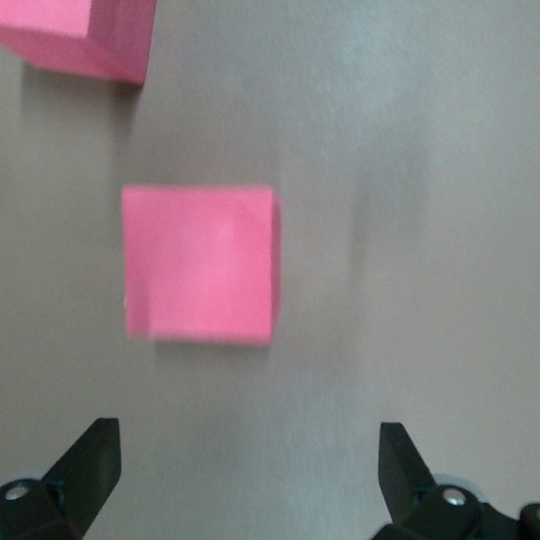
**From the tips of the fingers, how far forward along the approach axis is the red block at (199, 264)?**
0.014 m more.

**Is the red block at (199, 264) left or right of the gripper, and by how much?**
Estimate: 0.020 m to the left.

**Robot, how far up or down in your own frame do you need to shift to line up with the red block at (199, 264)?**
Estimate: 0.066 m up.

